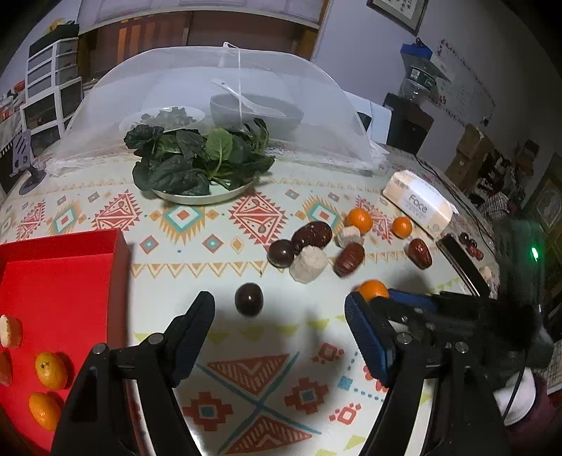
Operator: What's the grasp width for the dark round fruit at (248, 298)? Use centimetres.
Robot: Something like 2 cm.
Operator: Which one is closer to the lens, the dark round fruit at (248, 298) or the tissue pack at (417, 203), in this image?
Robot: The dark round fruit, by the look of it.
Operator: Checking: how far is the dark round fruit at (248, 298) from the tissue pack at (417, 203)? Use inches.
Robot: About 13 in apart.
